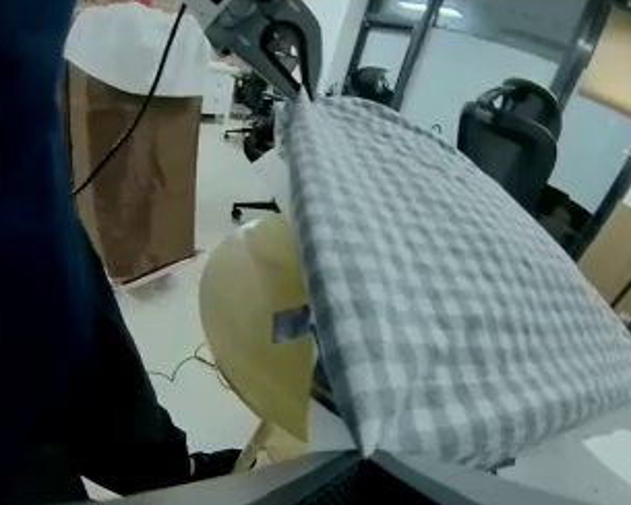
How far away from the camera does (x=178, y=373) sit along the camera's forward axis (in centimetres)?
104.7

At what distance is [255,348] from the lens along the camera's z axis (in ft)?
1.142

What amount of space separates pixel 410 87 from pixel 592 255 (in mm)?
2561

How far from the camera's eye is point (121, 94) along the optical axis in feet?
2.708

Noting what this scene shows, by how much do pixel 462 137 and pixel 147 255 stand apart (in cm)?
123.6

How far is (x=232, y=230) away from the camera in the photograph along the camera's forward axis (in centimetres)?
194.3

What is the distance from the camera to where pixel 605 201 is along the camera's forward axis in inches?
74.21

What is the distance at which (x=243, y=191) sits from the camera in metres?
2.460

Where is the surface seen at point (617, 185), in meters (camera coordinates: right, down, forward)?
(2.314, -0.629, 1.791)

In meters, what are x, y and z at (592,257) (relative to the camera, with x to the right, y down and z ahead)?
(2.007, -0.029, 1.768)

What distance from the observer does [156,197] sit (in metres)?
1.090

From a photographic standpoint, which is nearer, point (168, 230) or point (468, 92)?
point (168, 230)

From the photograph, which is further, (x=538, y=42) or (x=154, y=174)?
(x=538, y=42)

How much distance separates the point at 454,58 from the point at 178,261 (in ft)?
10.408

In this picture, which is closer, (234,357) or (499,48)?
(234,357)

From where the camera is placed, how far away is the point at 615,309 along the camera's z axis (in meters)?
1.401

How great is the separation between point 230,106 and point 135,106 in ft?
12.176

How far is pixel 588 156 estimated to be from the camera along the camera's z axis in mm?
1966

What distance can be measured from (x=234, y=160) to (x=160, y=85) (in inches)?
88.42

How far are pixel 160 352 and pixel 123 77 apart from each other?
0.908m

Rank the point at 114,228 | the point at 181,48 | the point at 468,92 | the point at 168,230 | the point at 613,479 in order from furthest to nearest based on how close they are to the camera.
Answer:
the point at 468,92 → the point at 168,230 → the point at 114,228 → the point at 181,48 → the point at 613,479

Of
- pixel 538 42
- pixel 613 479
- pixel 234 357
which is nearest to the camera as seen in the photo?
pixel 234 357

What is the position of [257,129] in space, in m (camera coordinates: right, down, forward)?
(-0.346, -0.721, 1.830)
